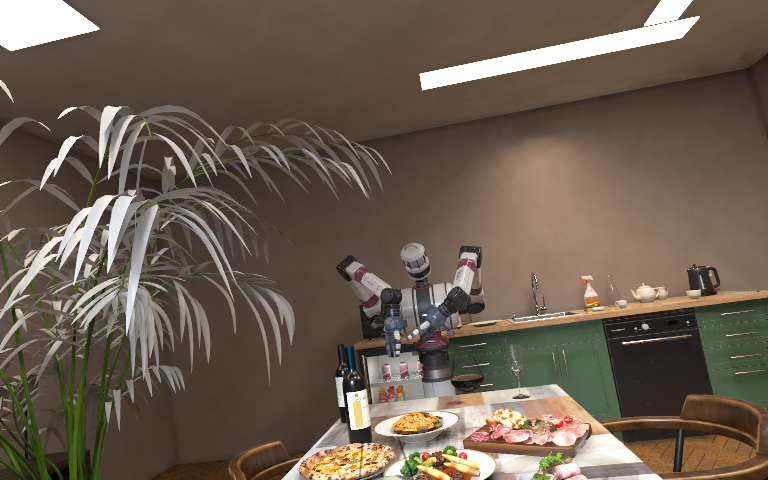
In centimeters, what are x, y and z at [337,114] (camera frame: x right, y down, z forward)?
(-36.8, -99.3, 364.8)

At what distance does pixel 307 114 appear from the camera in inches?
140.62

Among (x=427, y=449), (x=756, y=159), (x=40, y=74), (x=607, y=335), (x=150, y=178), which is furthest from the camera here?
(x=150, y=178)

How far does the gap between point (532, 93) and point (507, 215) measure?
102.4 cm

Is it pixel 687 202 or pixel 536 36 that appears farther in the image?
pixel 687 202

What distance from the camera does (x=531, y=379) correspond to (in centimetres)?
329.5

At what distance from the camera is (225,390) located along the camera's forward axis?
4.229 m

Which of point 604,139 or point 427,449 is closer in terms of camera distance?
point 427,449

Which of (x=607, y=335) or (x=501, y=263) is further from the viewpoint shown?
(x=501, y=263)

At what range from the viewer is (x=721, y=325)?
3.141m

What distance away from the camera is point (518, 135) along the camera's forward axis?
4.087m

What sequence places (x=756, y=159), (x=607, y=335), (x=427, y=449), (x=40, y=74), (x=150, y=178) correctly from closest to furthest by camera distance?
1. (x=427, y=449)
2. (x=40, y=74)
3. (x=607, y=335)
4. (x=756, y=159)
5. (x=150, y=178)

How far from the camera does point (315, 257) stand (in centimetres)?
424.5

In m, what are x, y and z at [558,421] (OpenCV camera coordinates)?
(0.499, 0.519, 1.318)

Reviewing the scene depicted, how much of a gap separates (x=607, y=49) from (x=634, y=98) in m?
1.009

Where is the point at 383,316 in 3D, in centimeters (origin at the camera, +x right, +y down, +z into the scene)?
(-0.3, 38.5, 232.3)

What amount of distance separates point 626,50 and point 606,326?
195.1 centimetres

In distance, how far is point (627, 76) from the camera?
3.693 metres

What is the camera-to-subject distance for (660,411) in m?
3.126

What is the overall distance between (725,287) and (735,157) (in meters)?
1.074

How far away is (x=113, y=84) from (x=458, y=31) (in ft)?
6.873

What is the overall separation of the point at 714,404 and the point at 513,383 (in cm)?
197.9

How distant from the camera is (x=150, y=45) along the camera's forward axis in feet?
8.072
